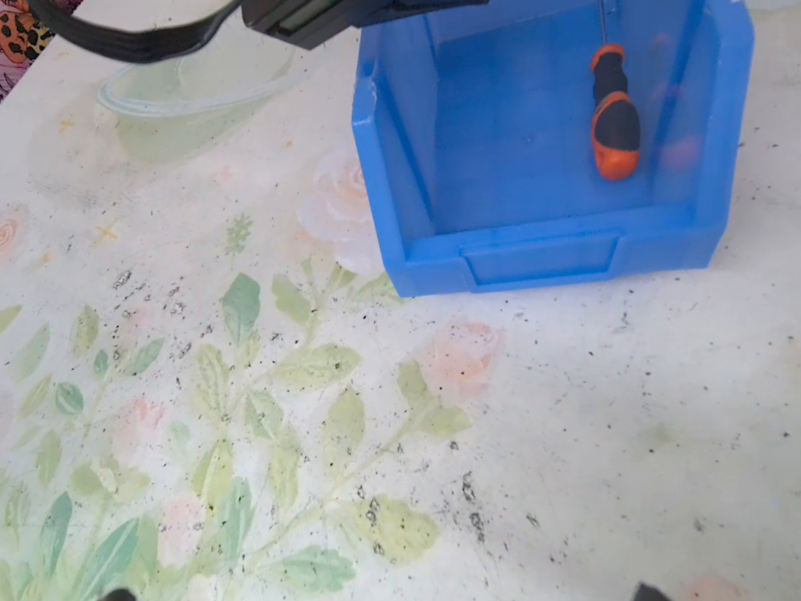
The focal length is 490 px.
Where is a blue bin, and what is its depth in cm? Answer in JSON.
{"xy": [465, 163], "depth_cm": 33.2}
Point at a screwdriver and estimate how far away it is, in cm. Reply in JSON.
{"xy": [617, 117], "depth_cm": 27.9}
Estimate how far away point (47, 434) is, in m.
0.36
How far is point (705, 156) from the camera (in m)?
0.19
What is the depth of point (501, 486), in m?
0.25
